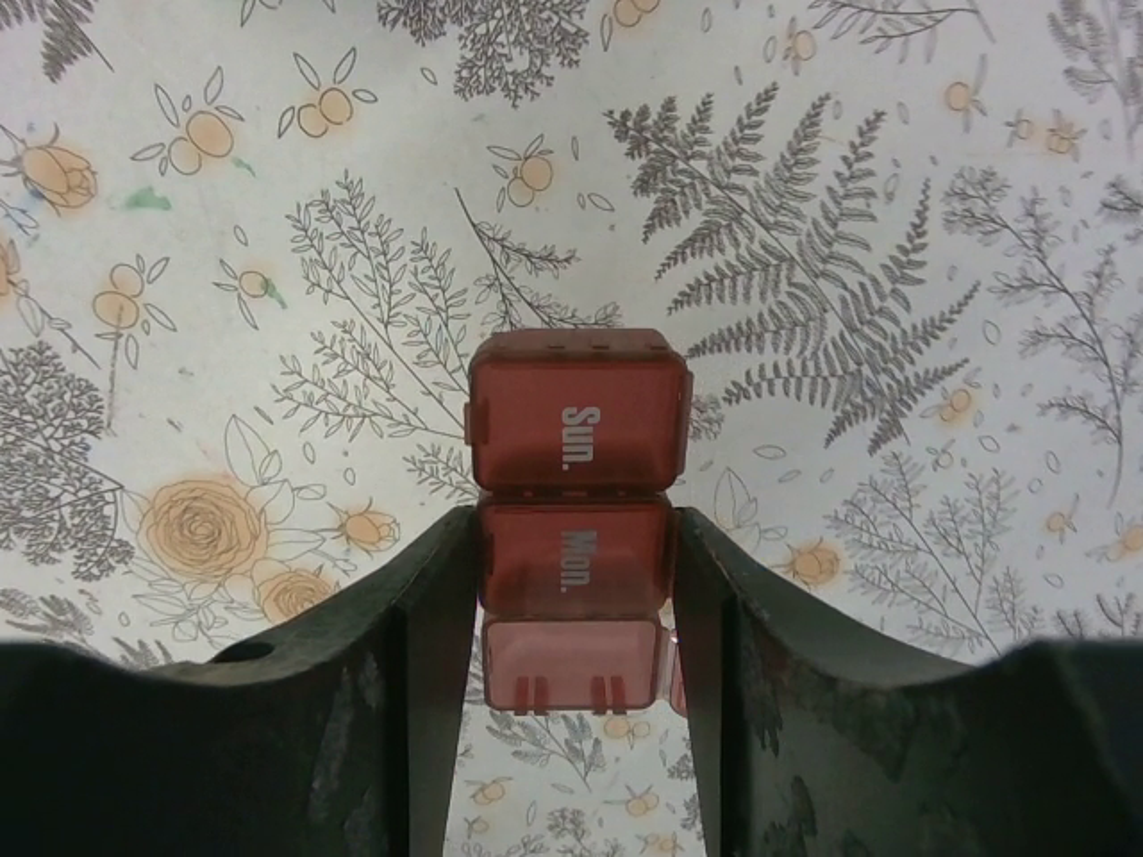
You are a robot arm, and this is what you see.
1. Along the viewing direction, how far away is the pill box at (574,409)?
5 inches
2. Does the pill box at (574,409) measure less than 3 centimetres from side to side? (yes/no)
no
